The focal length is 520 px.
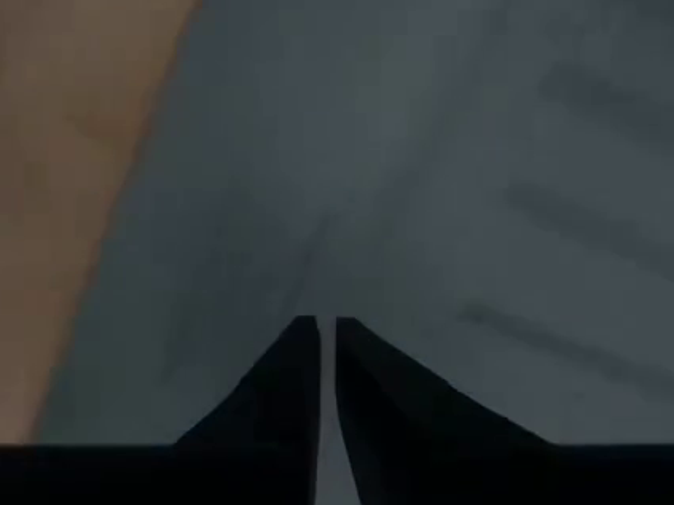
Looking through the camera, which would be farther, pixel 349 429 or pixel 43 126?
pixel 43 126

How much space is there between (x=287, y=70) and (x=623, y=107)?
0.323 ft

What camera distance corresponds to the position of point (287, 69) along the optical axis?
0.136m

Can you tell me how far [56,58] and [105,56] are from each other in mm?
13

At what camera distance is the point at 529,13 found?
5.91 inches

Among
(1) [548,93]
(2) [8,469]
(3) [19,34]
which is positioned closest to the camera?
(2) [8,469]

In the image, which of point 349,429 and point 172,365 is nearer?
point 349,429

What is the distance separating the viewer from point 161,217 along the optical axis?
0.425 ft

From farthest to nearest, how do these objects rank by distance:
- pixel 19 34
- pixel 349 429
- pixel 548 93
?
1. pixel 548 93
2. pixel 19 34
3. pixel 349 429

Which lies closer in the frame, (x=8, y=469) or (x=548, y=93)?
(x=8, y=469)

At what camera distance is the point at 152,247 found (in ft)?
0.424

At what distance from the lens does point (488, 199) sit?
0.149m

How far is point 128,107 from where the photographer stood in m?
0.131

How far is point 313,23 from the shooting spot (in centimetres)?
13.7

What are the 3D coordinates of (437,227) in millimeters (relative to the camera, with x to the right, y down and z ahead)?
(27, -7, 146)

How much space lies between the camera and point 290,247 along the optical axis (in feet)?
0.449

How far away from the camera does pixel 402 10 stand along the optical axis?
142 millimetres

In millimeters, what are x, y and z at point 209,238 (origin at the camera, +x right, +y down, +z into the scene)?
(-34, -4, 132)

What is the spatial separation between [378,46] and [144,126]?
2.60 inches

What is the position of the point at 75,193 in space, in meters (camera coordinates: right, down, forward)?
(-0.069, -0.015, 0.129)

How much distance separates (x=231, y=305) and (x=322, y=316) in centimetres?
2.4

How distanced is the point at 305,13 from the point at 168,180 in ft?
0.189
